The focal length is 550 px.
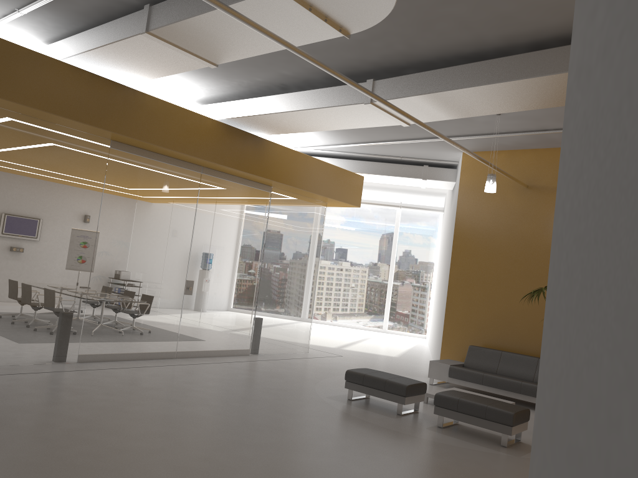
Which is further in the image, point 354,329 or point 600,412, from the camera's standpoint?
point 354,329

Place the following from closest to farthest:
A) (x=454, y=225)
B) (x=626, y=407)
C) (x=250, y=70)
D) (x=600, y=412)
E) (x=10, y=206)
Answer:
(x=626, y=407) < (x=600, y=412) < (x=10, y=206) < (x=250, y=70) < (x=454, y=225)

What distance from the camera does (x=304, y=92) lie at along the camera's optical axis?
804 centimetres

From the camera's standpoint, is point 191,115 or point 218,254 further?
point 218,254

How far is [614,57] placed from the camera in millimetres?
2319

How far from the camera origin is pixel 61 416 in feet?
17.7

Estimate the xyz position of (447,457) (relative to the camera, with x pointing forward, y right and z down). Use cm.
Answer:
(565, 131, 223)

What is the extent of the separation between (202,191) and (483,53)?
515 cm

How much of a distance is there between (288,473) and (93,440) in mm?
1734

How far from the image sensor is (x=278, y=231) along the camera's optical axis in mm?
11001

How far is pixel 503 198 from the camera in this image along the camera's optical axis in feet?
34.4

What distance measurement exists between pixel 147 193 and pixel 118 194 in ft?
1.65

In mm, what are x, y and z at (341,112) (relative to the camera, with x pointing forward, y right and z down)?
(7860, 315, -1804)

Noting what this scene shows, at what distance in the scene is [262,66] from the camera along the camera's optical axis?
7809mm

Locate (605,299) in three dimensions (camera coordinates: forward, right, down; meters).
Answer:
(2.10, 1.09, 0.23)

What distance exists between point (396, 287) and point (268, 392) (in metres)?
12.0

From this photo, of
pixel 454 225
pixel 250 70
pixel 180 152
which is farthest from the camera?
pixel 454 225

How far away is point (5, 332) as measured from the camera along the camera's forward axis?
23.6ft

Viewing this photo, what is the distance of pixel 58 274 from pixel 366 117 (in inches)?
191

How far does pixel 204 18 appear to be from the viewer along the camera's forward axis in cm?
558

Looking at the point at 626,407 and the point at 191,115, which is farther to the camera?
the point at 191,115

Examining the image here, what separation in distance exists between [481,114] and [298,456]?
482 centimetres

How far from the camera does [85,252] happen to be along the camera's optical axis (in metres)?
7.96
